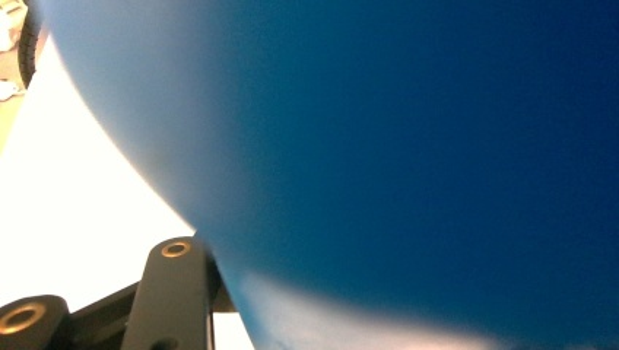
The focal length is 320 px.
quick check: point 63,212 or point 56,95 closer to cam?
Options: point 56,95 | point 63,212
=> point 63,212
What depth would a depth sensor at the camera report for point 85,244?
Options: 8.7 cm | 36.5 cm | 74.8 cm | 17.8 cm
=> 17.8 cm
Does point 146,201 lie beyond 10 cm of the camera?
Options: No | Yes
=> Yes
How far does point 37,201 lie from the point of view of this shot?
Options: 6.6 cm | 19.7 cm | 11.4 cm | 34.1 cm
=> 19.7 cm
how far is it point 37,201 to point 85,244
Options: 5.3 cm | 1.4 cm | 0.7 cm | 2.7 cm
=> 5.3 cm
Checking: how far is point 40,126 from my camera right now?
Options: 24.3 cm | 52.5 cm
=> 24.3 cm
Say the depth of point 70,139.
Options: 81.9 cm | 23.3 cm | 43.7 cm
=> 23.3 cm
